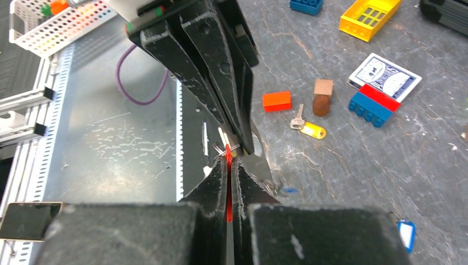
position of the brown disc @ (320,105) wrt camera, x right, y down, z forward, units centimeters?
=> (15.1, -4.8, 40.9)
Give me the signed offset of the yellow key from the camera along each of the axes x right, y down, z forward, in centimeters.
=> (14.4, -0.4, 42.2)
